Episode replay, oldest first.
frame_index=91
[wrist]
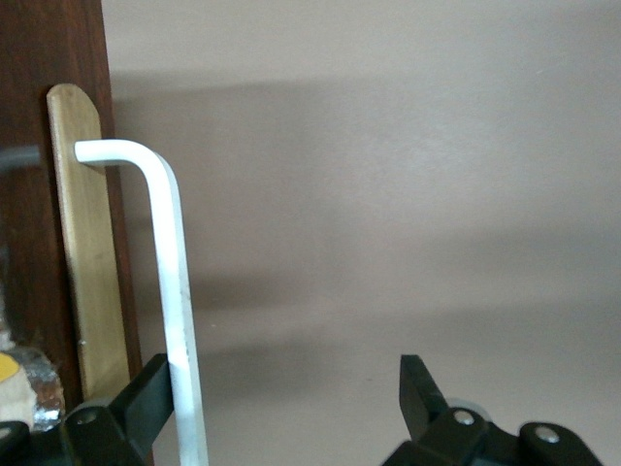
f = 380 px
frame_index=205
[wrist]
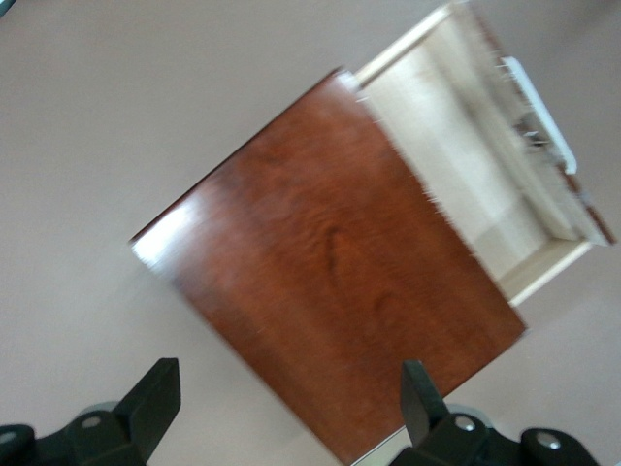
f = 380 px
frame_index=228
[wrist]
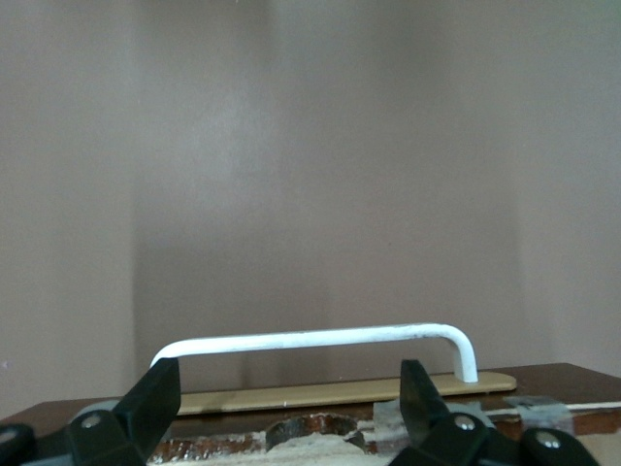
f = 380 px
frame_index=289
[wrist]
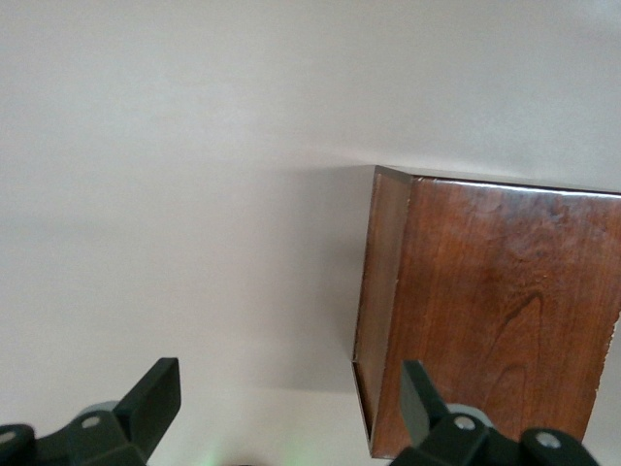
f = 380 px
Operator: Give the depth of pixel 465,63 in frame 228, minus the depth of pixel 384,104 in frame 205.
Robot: -106 millimeters
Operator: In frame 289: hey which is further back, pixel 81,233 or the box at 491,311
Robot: pixel 81,233
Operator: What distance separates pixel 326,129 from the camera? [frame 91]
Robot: ~273 millimeters
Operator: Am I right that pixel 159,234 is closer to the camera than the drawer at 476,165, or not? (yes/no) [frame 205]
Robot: yes
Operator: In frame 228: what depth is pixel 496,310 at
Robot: ~337 millimeters
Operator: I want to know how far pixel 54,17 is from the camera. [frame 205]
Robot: ~502 millimeters
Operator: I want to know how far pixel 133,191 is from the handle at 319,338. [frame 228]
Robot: ~224 millimeters
